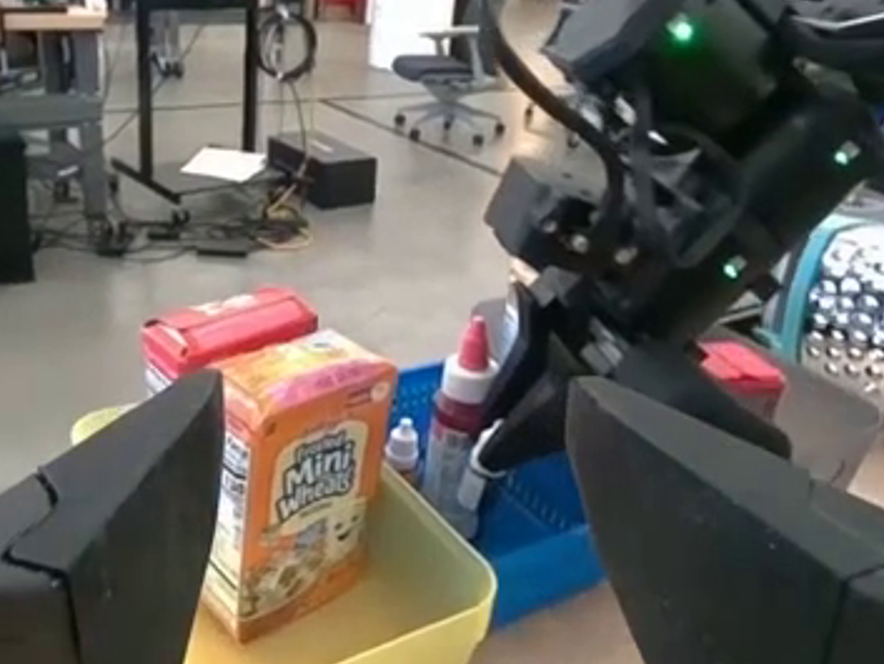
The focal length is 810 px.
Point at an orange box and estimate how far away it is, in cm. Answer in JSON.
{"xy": [309, 392], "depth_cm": 32.0}
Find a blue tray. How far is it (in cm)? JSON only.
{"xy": [544, 555], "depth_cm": 35.0}
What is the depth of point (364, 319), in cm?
252.3
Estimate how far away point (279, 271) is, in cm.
282.5
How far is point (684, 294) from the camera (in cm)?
32.7
